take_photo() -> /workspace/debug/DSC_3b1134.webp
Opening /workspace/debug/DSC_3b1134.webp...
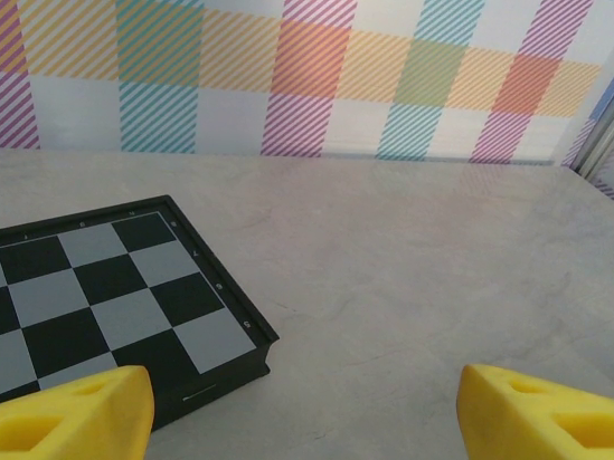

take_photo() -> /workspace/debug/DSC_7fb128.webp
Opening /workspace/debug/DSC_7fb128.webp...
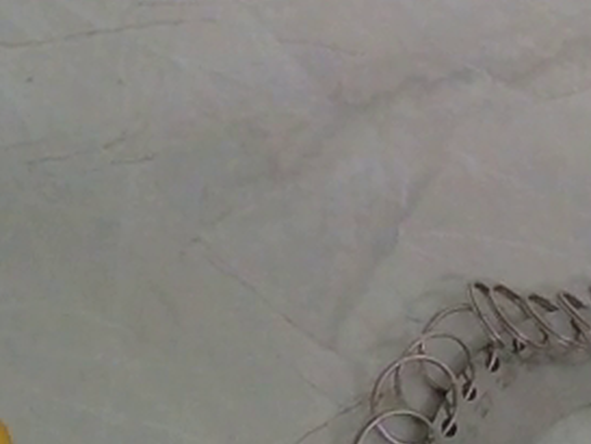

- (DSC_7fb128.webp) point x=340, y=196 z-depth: 0.23 meters
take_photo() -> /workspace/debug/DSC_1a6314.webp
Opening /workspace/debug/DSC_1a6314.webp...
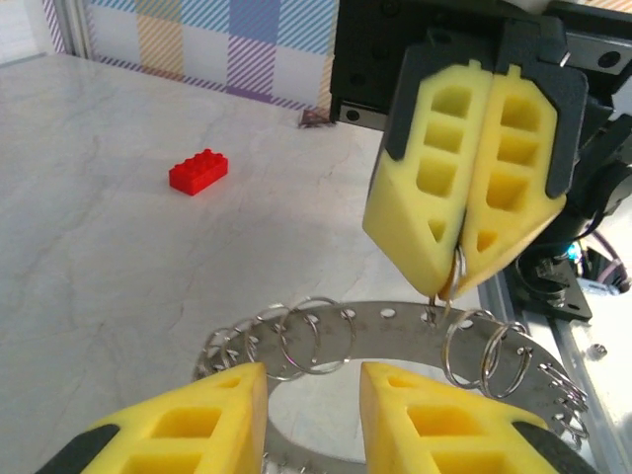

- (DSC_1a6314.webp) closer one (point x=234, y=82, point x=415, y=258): Point x=415, y=258
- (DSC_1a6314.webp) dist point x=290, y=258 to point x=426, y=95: 0.26 meters
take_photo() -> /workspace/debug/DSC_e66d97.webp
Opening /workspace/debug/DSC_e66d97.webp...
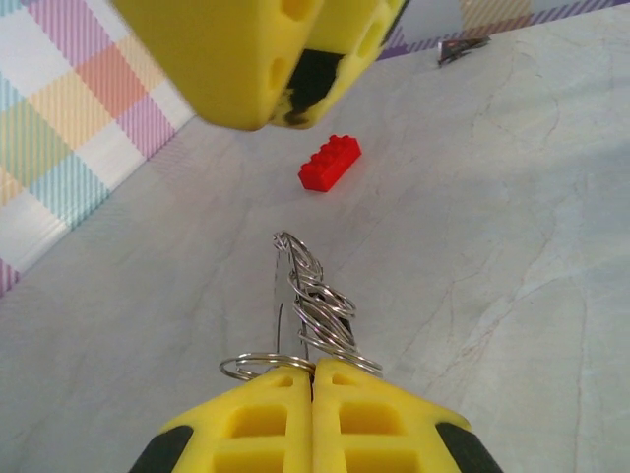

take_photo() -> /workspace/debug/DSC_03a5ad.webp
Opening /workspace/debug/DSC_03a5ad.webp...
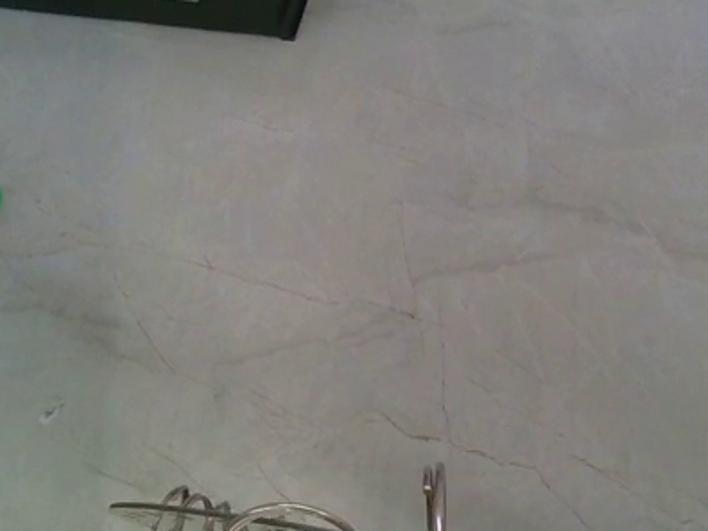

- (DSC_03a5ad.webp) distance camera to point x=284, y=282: 0.32 meters
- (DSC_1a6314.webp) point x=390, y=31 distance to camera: 0.13 meters
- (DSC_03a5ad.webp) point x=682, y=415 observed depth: 0.27 meters
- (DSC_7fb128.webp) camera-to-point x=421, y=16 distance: 0.27 meters
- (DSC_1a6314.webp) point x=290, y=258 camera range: 0.35 meters
